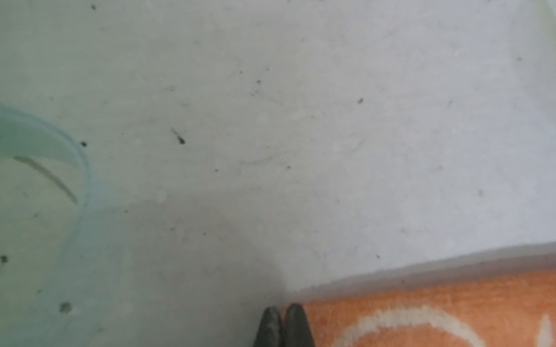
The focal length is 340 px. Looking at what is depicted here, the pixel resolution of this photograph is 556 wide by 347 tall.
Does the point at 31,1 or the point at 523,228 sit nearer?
the point at 31,1

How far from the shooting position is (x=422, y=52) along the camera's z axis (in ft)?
0.327

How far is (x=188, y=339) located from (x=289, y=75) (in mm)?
74

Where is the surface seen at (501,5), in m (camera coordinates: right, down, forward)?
(0.070, -0.050, 0.101)

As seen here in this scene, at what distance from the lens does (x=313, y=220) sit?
101 millimetres

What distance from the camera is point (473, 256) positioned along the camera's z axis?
0.357 ft

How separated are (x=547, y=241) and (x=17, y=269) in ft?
0.510

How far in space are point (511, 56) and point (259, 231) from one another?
0.306ft

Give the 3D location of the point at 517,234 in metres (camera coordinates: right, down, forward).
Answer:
(0.076, 0.018, 0.110)

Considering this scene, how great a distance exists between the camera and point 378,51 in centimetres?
9.8

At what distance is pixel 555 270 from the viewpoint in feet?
0.369

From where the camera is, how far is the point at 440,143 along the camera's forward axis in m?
0.103

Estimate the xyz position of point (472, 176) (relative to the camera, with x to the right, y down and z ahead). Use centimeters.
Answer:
(6.1, 0.1, 10.6)

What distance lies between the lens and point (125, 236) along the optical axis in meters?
0.095

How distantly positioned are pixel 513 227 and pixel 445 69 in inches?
2.05

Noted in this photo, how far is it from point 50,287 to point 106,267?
0.015m

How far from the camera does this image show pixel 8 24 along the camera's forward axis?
86mm

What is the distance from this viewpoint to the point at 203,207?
9.7 cm

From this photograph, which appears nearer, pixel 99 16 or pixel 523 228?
pixel 99 16

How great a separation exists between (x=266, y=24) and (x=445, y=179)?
70 millimetres
